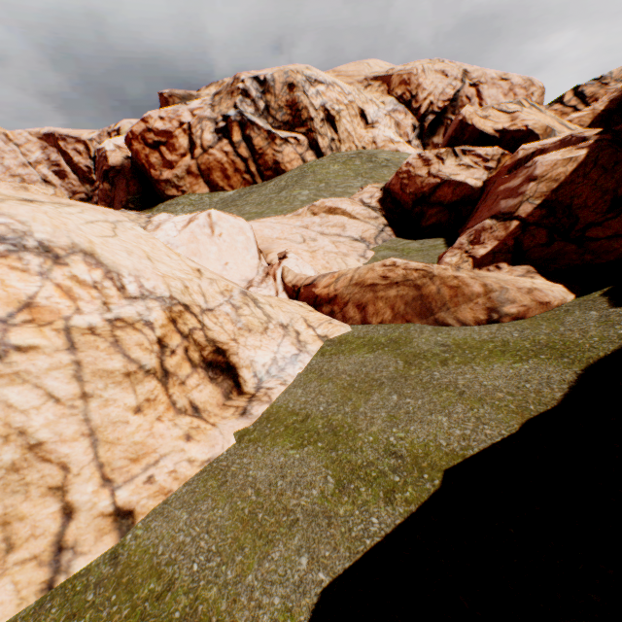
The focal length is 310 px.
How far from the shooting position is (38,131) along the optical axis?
192 feet

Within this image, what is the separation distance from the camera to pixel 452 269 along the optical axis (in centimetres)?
864

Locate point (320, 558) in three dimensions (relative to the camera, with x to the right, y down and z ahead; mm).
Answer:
(109, 2923, 3676)

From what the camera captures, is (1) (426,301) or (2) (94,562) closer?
(2) (94,562)

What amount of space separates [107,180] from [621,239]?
5737 cm

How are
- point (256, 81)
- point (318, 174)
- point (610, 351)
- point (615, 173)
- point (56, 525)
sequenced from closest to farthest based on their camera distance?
1. point (56, 525)
2. point (610, 351)
3. point (615, 173)
4. point (318, 174)
5. point (256, 81)

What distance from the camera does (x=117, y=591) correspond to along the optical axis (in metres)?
3.96

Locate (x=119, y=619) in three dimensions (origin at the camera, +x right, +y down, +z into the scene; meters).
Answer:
(-2.25, 3.61, 3.64)

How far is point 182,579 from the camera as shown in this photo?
3.83 metres

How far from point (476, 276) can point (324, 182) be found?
25.5 meters

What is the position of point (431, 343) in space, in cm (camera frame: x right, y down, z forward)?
(274, 74, 709)

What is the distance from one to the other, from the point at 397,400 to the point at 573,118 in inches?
1504

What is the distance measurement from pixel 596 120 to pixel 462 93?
33104 mm

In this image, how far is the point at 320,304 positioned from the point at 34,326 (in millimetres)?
7063

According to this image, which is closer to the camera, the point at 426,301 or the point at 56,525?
the point at 56,525

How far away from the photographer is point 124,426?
5195mm

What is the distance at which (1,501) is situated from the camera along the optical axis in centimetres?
420

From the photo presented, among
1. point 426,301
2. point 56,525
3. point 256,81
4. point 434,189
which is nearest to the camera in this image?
point 56,525

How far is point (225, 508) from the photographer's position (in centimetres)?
460

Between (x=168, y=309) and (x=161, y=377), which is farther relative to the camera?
(x=168, y=309)

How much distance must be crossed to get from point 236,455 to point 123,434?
1900mm

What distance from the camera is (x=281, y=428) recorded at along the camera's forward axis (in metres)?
5.89

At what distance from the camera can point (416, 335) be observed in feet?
25.0
